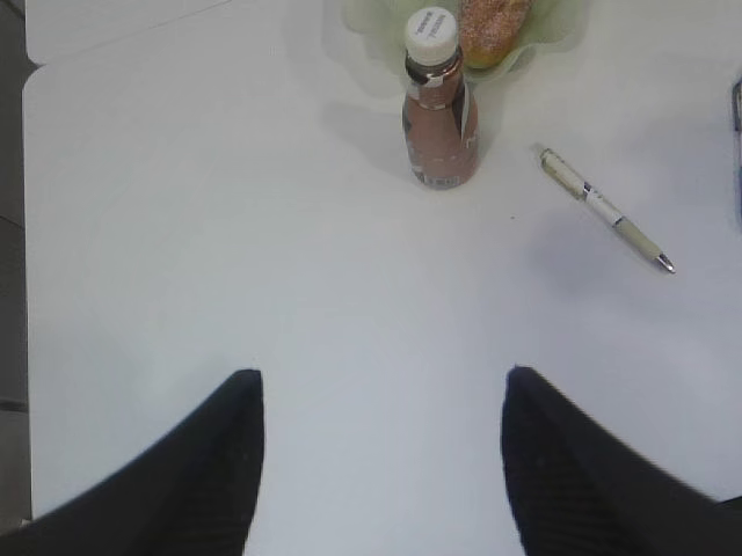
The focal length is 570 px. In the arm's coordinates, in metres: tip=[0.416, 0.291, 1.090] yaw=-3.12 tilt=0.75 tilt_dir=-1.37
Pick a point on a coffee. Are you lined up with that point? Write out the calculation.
Coffee: pixel (439, 104)
Going straight down, the gripper lands at: (447, 461)
Gap right in the picture ≈ 0.009 m
Gap up in the picture ≈ 0.226 m
Picture right, in the arm's axes = (cos(yaw), sin(yaw)) = (cos(-3.12), sin(-3.12)) = (-1.000, -0.022)
Picture up, in the arm's axes = (-sin(yaw), cos(yaw)) = (0.022, -1.000)
Move = gap right × picture right + gap up × picture up = 0.009 × (-1.000, -0.022) + 0.226 × (0.022, -1.000) = (-0.004, -0.226) m
Target = tip + move = (0.416, 0.291) + (-0.004, -0.226) = (0.412, 0.065) m
Length of the move = √((-0.004)² + (-0.226)²) = 0.226 m
Lined up (within 0.02 m)? 0.226 ≥ 0.02, so no
